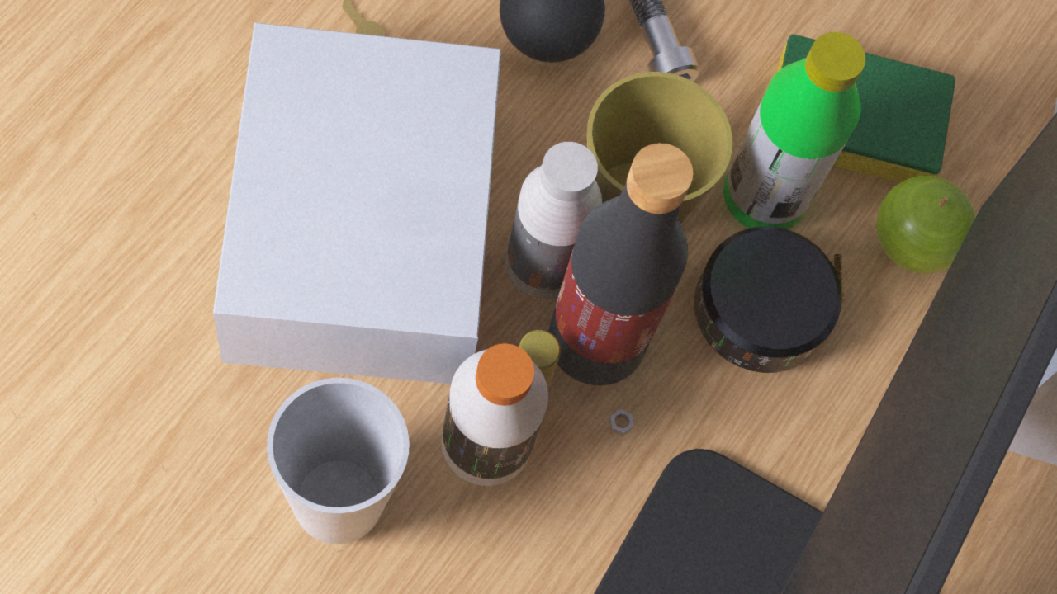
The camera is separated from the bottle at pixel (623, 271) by 36.0 inches.
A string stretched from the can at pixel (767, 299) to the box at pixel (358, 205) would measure 9.8 inches.
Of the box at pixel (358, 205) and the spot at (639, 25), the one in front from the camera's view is the box at pixel (358, 205).
